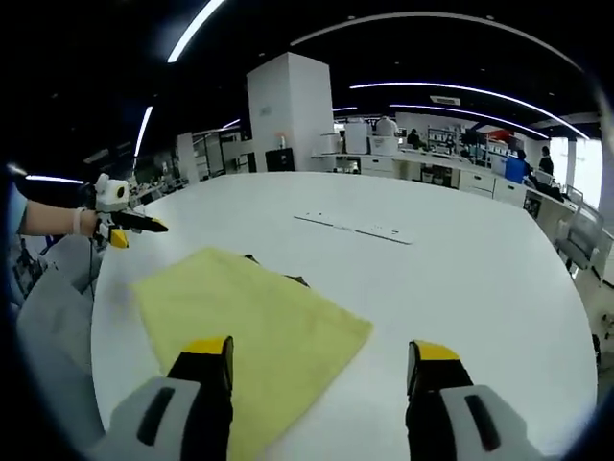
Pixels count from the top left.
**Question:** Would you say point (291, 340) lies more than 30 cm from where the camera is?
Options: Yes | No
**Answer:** No

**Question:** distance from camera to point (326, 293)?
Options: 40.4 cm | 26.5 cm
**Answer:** 26.5 cm

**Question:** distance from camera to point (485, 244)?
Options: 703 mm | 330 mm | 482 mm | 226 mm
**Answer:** 330 mm

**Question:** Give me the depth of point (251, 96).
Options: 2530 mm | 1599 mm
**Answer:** 2530 mm

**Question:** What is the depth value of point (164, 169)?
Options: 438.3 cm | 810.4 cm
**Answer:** 438.3 cm

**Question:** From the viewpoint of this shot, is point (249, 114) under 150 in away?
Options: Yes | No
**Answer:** Yes

